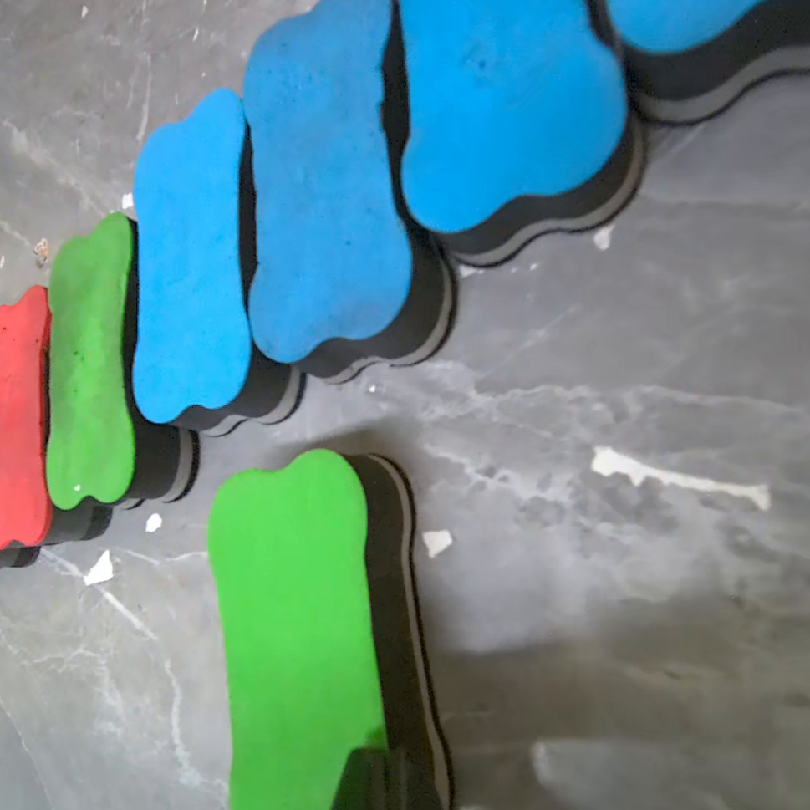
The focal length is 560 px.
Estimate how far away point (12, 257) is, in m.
0.208
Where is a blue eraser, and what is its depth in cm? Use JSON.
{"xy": [522, 160], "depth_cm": 9.3}
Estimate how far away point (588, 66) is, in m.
0.089
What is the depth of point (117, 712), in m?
0.159
